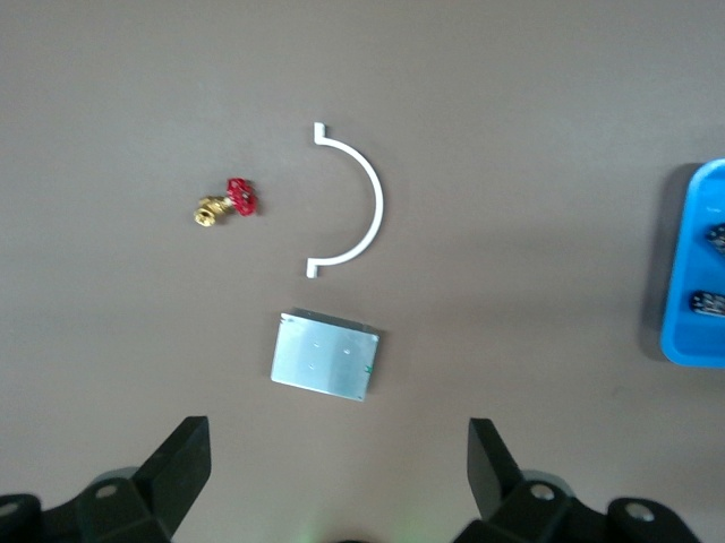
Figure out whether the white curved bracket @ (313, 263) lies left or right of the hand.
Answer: left
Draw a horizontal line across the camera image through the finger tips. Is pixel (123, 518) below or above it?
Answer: below
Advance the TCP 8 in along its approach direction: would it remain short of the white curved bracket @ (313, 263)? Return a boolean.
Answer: true
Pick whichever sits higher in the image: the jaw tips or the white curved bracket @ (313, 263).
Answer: the white curved bracket @ (313, 263)
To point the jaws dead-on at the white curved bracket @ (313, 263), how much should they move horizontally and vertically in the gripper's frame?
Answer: left 2.4 in; up 1.7 in
